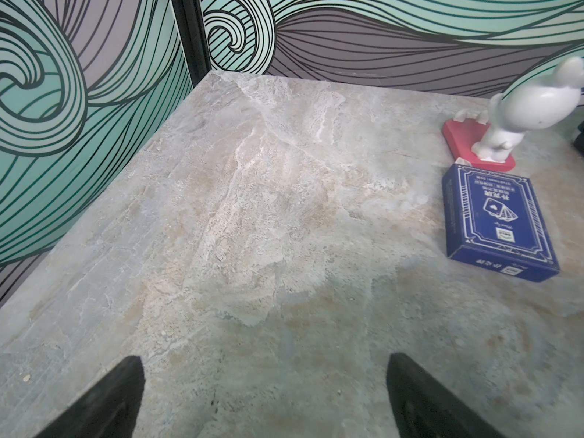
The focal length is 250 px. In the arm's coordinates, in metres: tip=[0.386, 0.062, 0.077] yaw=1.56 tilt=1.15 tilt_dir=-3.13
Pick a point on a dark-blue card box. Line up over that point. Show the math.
Dark-blue card box: at (492, 218)
Where the gripper would land: (269, 389)
Offset right in the image: about 0.171 m
Offset up in the image: about 0.100 m
Image right, in the arm's axes = (cos(yaw), sin(yaw)) = (cos(1.56), sin(1.56)) = (0.011, 1.000)
Image up, in the arm's axes = (-sin(yaw), cos(yaw)) = (-1.000, 0.011)
Move = offset right * image right + offset up * image up = 0.171 * (0.011, 1.000) + 0.100 * (-1.000, 0.011) = (-0.098, 0.172) m
New position = tip + move = (0.386, 0.062) + (-0.098, 0.172) = (0.288, 0.234) m
Length of the move = sqrt((-0.098)^2 + 0.172^2) = 0.198 m
Lined up already (within 0.02 m)? 0.198 >= 0.02, so no
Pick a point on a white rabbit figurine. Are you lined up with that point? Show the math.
White rabbit figurine: at (534, 103)
Where the gripper would land: (269, 389)
Offset right in the image: about 0.210 m
Offset up in the image: about 0.167 m
Image right, in the arm's axes = (cos(yaw), sin(yaw)) = (cos(1.56), sin(1.56)) = (0.011, 1.000)
Image up, in the arm's axes = (-sin(yaw), cos(yaw)) = (-1.000, 0.011)
Move = offset right * image right + offset up * image up = 0.210 * (0.011, 1.000) + 0.167 * (-1.000, 0.011) = (-0.165, 0.212) m
New position = tip + move = (0.386, 0.062) + (-0.165, 0.212) = (0.221, 0.274) m
Length of the move = sqrt((-0.165)^2 + 0.212^2) = 0.269 m
Lined up (within 0.02 m)? 0.269 >= 0.02, so no
